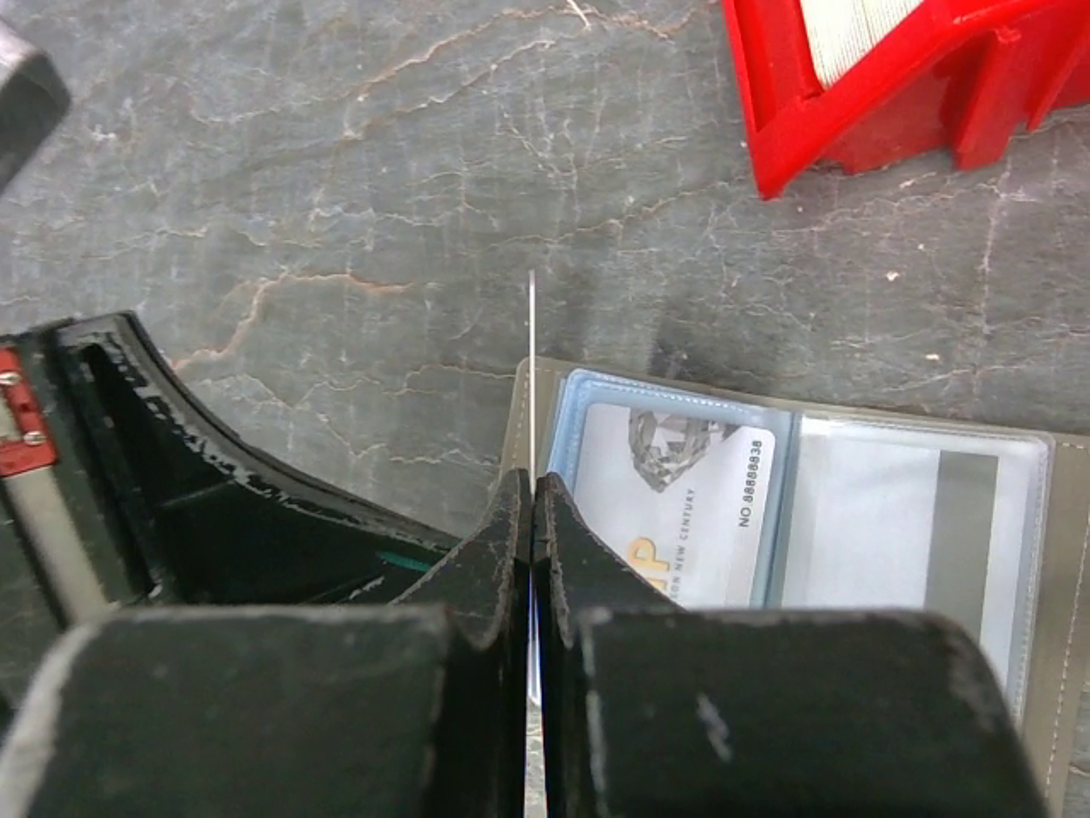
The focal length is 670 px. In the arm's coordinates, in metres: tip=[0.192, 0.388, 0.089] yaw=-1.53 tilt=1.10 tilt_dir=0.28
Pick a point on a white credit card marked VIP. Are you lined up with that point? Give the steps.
White credit card marked VIP: pixel (671, 486)
Going straight down, the gripper lands at: (608, 495)
Gap right in the picture ≈ 0.018 m
Gap up in the picture ≈ 0.002 m
Picture right, in the arm's axes = (cos(yaw), sin(yaw)) = (cos(-1.53), sin(-1.53)) = (0.041, -0.999)
Picture up, in the arm's axes = (-sin(yaw), cos(yaw)) = (0.999, 0.041)
Move = gap right · picture right + gap up · picture up = 0.018 · (0.041, -0.999) + 0.002 · (0.999, 0.041) = (0.003, -0.018) m
Target = tip + move = (0.192, 0.388) + (0.003, -0.018) = (0.195, 0.370) m
Length of the move = √(0.003² + (-0.018)²) = 0.018 m
Lined up (within 0.02 m)? 0.018 < 0.02, so yes
